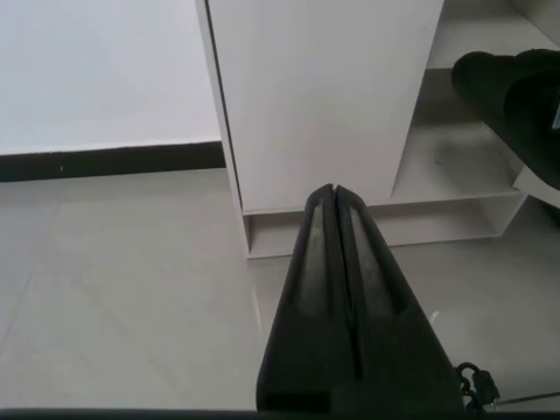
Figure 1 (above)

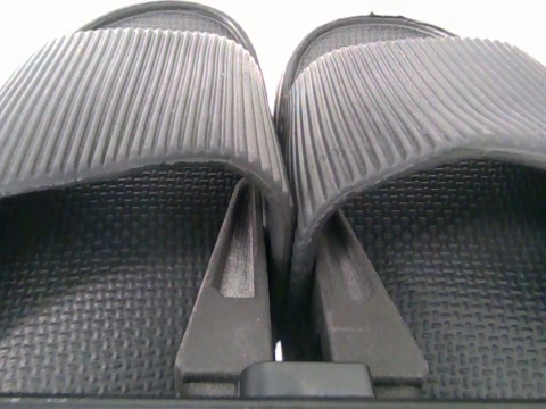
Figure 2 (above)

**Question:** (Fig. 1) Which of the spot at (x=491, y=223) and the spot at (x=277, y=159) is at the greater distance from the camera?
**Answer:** The spot at (x=491, y=223) is farther.

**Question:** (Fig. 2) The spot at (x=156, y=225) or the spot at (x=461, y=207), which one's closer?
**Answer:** the spot at (x=156, y=225)

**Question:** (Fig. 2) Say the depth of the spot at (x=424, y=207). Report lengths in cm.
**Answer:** Approximately 12.4 cm.

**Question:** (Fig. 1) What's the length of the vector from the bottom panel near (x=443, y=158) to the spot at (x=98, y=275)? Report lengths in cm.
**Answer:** That's roughly 59.8 cm.

